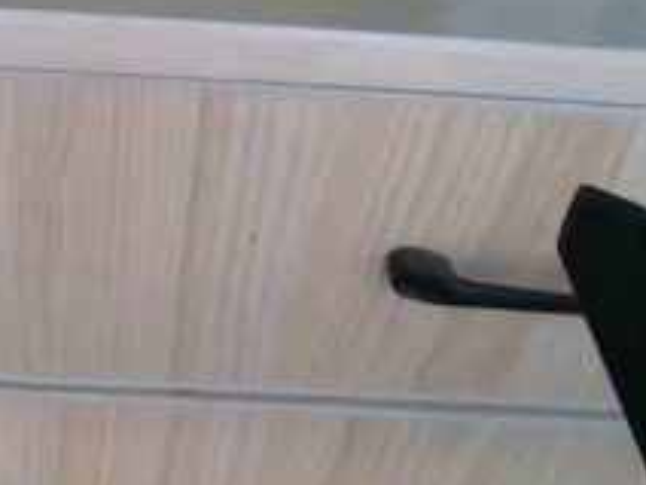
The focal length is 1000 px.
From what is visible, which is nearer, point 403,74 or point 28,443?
point 403,74

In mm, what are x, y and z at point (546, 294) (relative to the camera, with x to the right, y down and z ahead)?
(72, 17, 346)

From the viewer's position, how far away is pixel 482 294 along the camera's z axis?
0.338 m

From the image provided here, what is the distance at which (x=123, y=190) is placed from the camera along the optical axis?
0.304 metres

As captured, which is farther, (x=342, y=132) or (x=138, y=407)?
(x=138, y=407)

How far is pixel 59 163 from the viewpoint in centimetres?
29.3

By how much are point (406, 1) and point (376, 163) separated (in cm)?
4.9

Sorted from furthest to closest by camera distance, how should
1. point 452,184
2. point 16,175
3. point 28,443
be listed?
1. point 28,443
2. point 452,184
3. point 16,175

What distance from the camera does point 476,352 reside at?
37.9 centimetres

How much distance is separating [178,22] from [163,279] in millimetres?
95

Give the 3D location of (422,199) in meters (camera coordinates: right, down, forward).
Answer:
(0.031, -0.013, 0.329)

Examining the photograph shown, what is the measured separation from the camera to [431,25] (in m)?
0.298

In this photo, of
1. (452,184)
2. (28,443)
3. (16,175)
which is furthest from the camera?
(28,443)

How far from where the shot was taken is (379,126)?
0.307 m

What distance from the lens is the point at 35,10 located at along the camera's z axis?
261 mm

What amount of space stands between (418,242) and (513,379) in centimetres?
8.3

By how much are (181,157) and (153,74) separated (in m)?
0.033

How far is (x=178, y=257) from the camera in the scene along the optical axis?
0.325 meters

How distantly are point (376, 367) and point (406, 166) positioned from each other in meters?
0.089

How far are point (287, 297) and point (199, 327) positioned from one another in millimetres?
33

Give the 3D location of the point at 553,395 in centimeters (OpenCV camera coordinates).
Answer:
(8.6, 5.9, 40.2)

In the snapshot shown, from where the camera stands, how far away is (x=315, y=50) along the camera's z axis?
0.282 m
